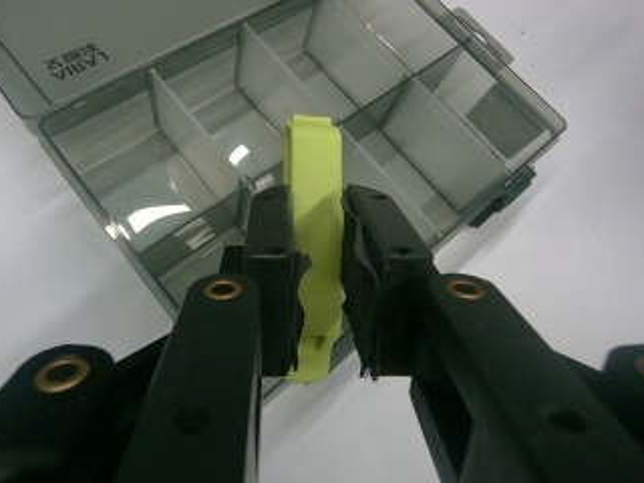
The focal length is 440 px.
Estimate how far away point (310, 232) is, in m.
0.099
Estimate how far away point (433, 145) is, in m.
0.214
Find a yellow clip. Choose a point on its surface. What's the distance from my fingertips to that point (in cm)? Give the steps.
Where the fingertips would meet: pixel (307, 222), depth ≈ 10.8 cm
Yellow clip: pixel (312, 135), depth ≈ 9.6 cm
Ahead = object depth - fingertip depth = 9.6 - 10.8 = -1.2 cm
Right of the fingertips ≈ 0.1 cm
Down from the fingertips ≈ -1.9 cm
Total distance = √(ahead² + right² + down²) = √((-1.2)² + 0.1² + (-1.9)²) = 2.2 cm
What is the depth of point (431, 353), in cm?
7.7
